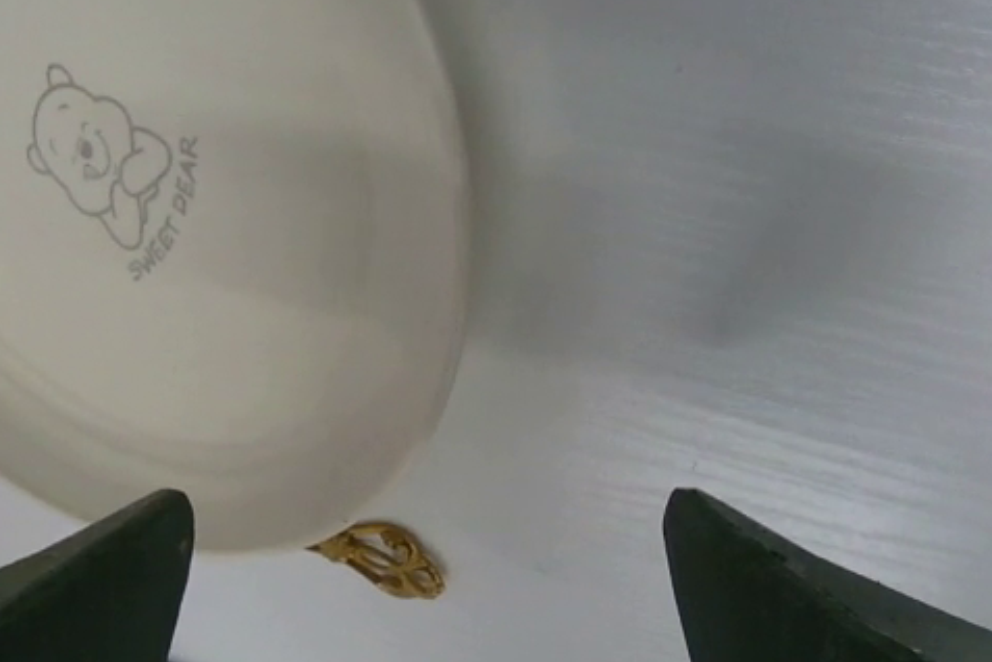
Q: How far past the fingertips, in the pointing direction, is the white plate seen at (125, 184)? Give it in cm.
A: 8.0cm
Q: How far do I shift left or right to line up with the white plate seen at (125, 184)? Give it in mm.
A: 72mm left
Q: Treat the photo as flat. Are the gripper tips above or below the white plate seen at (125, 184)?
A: below
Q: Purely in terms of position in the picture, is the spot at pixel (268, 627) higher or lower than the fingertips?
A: lower
